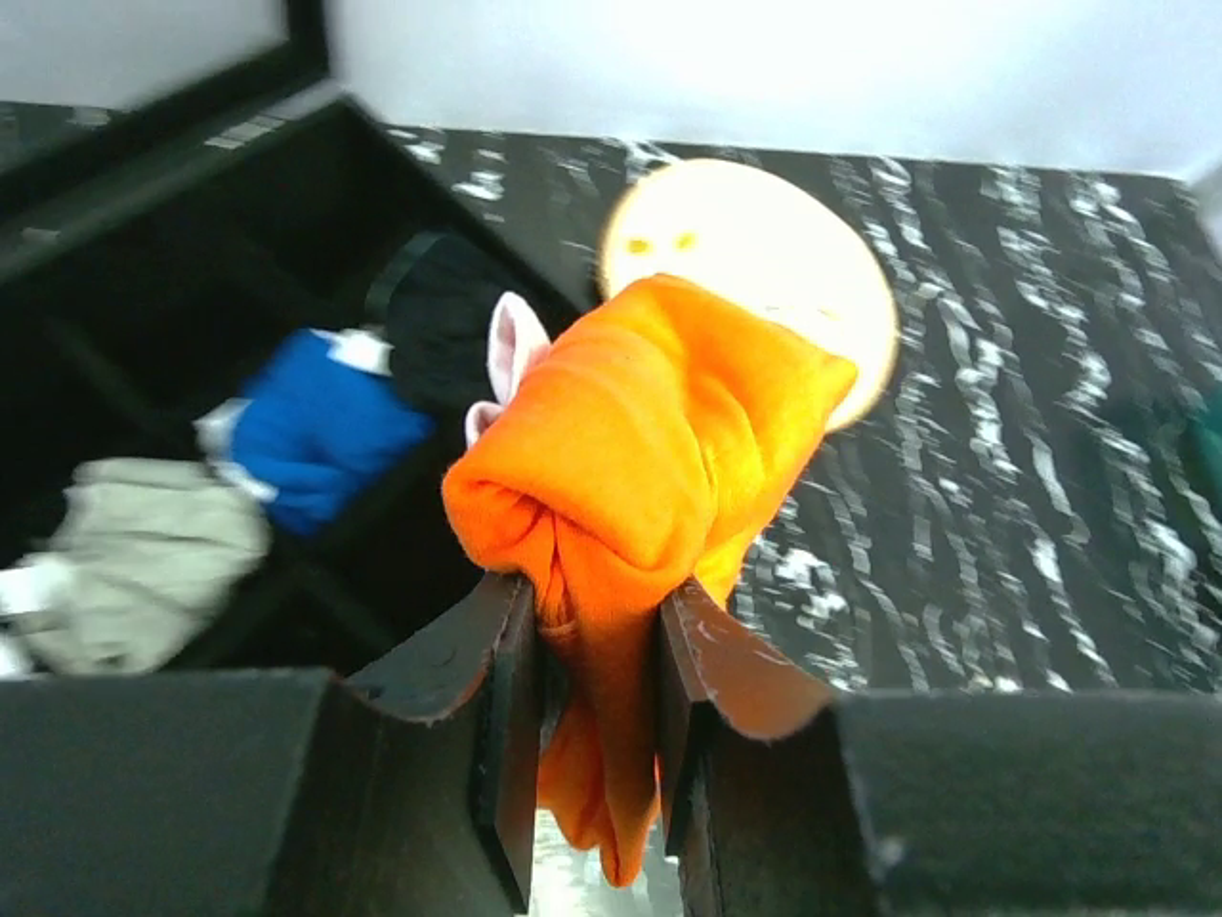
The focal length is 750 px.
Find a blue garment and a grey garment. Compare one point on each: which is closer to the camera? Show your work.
Blue garment: at (325, 428), depth ≈ 32.3 cm
Grey garment: at (155, 543), depth ≈ 28.1 cm
Depths: 28.1 < 32.3
Closer: grey garment
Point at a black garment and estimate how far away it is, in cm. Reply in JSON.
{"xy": [434, 297], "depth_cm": 36.2}
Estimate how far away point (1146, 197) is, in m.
0.709
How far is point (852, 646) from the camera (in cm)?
42.7
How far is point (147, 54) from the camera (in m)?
0.348
